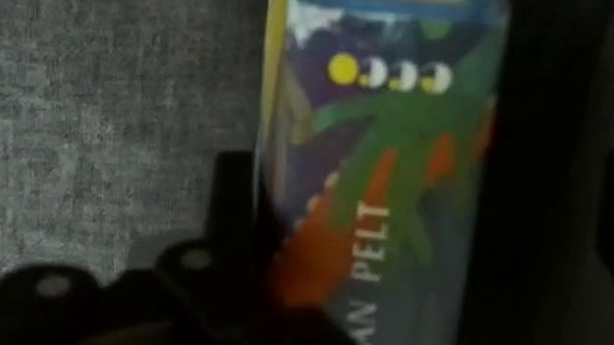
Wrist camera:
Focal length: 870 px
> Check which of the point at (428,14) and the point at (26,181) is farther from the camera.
The point at (26,181).
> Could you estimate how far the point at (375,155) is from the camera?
12.8cm.
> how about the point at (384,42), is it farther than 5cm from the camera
Yep.
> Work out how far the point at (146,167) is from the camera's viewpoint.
28.3cm.
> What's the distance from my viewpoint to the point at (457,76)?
12.4cm.
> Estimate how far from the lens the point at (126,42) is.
25.7cm.
